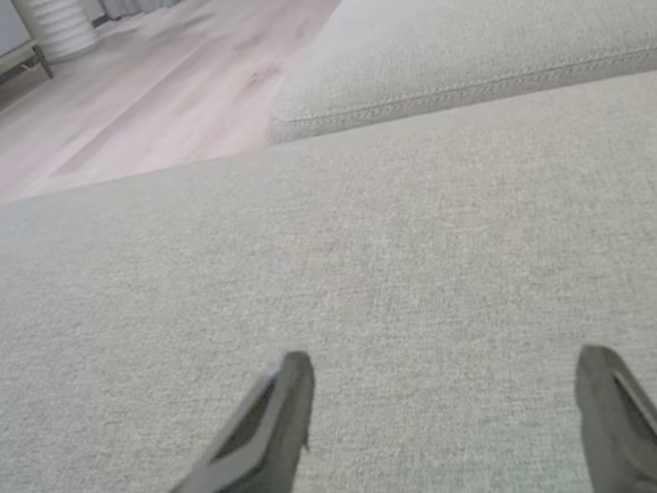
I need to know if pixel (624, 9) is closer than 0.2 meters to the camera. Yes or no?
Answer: no
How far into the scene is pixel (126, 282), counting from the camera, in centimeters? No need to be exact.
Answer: roughly 31 centimeters
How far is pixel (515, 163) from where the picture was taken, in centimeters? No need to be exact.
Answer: roughly 29 centimeters
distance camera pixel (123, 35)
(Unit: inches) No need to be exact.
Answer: roughly 139 inches
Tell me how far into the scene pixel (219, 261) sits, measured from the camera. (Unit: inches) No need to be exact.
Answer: roughly 12 inches
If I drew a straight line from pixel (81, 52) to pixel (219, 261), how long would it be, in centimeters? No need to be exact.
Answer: roughly 343 centimeters
